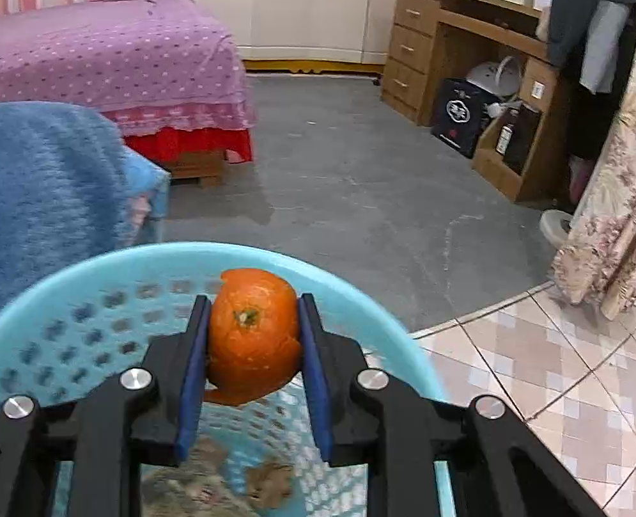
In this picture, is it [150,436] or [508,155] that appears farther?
[508,155]

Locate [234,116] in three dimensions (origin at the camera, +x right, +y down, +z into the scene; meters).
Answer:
(-0.218, -0.376, 0.984)

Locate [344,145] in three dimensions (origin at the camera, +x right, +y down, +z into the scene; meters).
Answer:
(0.119, -0.466, 1.601)

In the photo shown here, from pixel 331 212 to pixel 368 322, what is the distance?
0.99 m

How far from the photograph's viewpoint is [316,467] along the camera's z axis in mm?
304

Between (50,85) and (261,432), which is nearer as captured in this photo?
(261,432)

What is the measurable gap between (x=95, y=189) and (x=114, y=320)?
203 mm

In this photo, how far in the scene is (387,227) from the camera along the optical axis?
119.0cm

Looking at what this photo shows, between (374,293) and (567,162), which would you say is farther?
(567,162)

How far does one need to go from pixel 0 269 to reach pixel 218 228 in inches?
34.38

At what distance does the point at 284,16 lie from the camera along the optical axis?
2.11 m

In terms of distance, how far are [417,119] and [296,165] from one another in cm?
85.6

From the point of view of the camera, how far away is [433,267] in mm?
1072

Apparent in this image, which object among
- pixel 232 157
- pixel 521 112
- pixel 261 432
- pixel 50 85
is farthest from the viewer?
pixel 521 112

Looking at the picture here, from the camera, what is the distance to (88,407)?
6.3 cm

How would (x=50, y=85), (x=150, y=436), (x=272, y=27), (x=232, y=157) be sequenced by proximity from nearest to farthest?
(x=150, y=436), (x=50, y=85), (x=232, y=157), (x=272, y=27)

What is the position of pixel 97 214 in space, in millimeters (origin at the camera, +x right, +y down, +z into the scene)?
(-227, -41, 361)

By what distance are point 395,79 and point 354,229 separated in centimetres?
127.0

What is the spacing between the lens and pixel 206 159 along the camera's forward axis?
43.94 inches

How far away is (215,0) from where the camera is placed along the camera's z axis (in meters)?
1.89

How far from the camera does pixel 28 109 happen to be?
0.35 meters

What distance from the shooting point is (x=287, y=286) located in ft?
0.38

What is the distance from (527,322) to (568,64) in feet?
2.65
